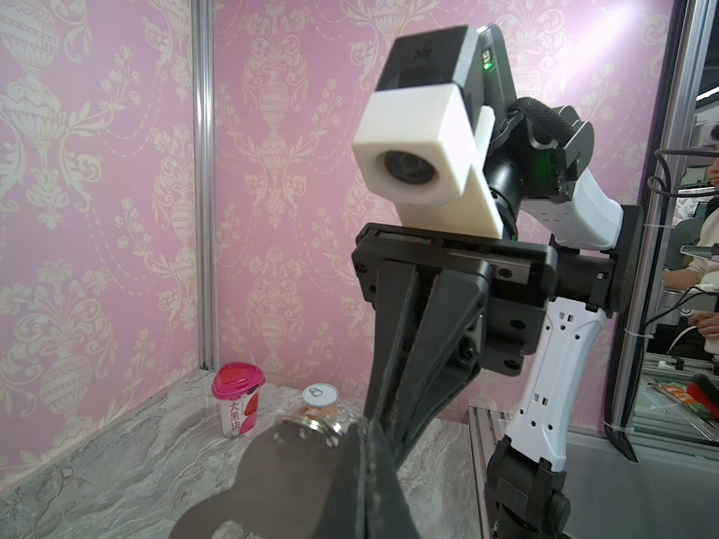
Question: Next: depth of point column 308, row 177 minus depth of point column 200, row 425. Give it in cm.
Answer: 11.6

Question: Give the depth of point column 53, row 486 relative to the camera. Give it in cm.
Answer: 49.3

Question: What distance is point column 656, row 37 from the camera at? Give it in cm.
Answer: 52.9

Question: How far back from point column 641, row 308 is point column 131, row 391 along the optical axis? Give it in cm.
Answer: 12.9

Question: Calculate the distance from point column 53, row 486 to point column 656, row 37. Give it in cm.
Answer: 124.7

